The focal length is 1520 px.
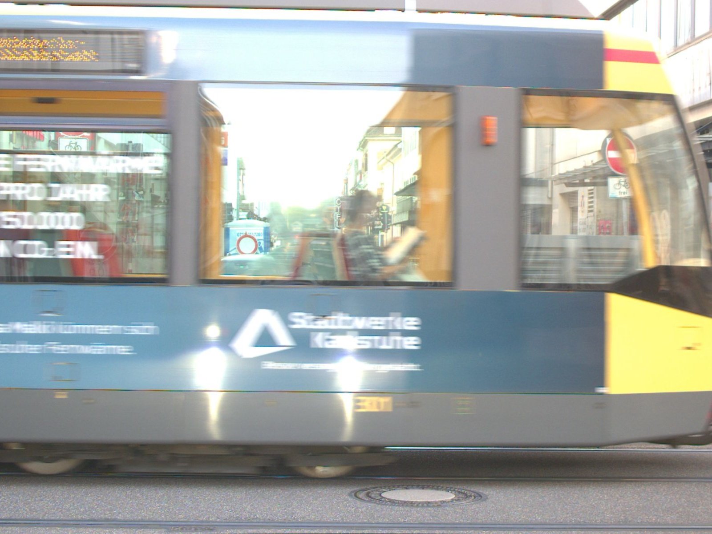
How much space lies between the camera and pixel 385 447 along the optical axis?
9461 millimetres

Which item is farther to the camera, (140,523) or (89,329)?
(89,329)

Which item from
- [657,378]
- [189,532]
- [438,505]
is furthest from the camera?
[657,378]

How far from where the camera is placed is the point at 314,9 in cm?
965

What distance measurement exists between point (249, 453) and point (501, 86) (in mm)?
2794

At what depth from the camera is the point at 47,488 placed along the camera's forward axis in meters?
9.38

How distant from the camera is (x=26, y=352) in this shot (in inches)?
370

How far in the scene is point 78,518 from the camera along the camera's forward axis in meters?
8.64

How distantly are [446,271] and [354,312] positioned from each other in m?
0.71

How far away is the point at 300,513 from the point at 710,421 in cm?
285

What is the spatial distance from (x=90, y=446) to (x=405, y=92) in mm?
2995

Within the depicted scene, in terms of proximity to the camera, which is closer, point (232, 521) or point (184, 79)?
point (232, 521)

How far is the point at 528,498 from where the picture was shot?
946cm

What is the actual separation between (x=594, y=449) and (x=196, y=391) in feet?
8.26

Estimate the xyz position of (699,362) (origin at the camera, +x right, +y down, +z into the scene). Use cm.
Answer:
(220, 61, 983)

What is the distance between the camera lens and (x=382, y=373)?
950 centimetres

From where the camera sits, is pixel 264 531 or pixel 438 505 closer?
pixel 264 531

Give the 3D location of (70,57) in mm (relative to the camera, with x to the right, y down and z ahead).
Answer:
(-1776, -1297, 9449)

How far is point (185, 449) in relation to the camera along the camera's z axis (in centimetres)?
983

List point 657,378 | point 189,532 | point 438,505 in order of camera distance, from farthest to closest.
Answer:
1. point 657,378
2. point 438,505
3. point 189,532

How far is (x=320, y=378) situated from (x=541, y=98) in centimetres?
223

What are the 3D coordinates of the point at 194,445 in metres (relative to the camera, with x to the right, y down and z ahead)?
(-1.00, 1.09, 9.40)

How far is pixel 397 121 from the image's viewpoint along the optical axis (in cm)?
1181
